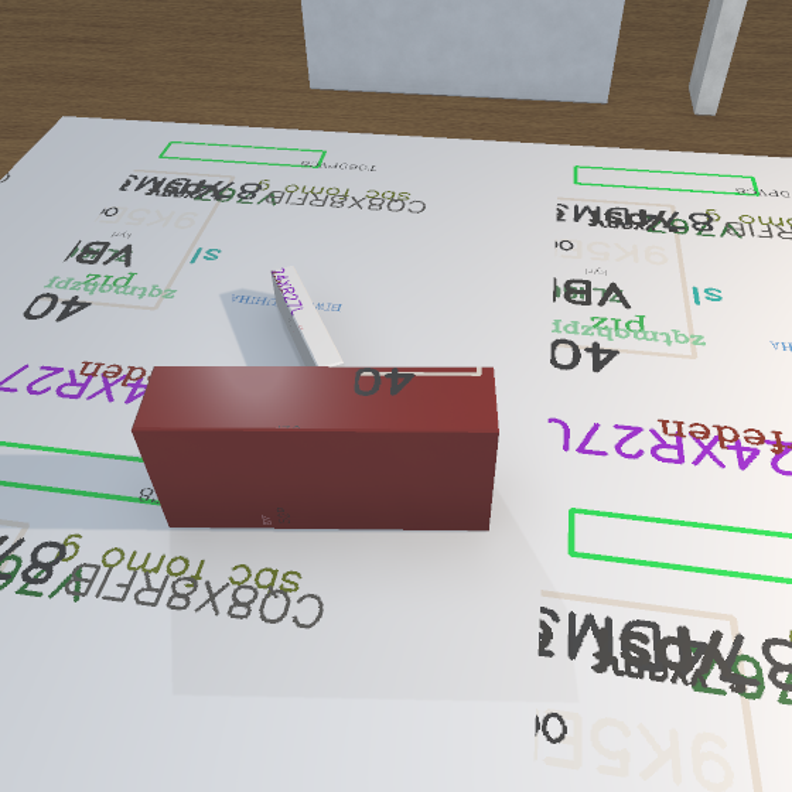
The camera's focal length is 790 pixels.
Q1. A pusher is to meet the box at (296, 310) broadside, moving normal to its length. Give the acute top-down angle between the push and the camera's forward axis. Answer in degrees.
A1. 68°

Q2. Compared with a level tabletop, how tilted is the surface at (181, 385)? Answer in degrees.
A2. 0°

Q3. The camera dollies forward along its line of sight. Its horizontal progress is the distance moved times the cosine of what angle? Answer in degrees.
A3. 45°

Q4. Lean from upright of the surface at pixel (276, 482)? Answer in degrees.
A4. 0°

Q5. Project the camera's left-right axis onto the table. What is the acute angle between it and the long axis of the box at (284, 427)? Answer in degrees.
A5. 2°

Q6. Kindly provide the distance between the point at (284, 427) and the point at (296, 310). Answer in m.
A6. 0.13m

